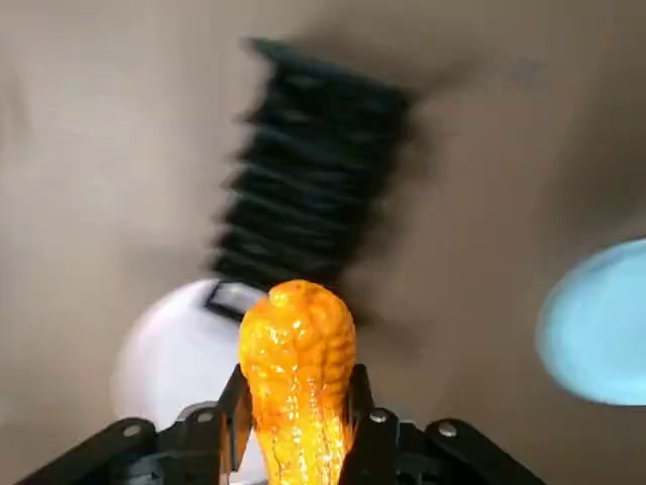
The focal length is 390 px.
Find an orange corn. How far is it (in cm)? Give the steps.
Position in the image: (297, 333)
Endpoints: (248, 382), (347, 382)
Apparent span = 347 - 248 = 99 px
True span: about 3.3 cm
Depth = focal length * true span / apparent span = 390 * 3.3 / 99 = 13.0 cm
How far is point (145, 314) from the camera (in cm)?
46.1
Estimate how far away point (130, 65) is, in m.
0.35
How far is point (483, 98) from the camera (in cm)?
32.2
